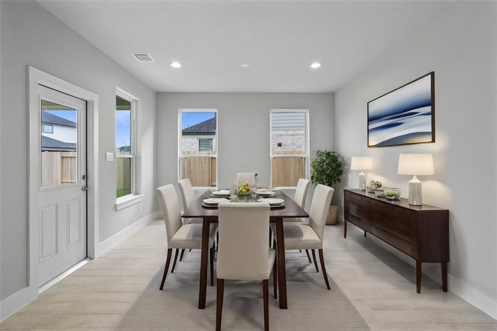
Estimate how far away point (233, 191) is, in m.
2.934
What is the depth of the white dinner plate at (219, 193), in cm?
334.4
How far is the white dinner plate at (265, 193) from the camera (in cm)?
336.5
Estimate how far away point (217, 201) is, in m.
2.747
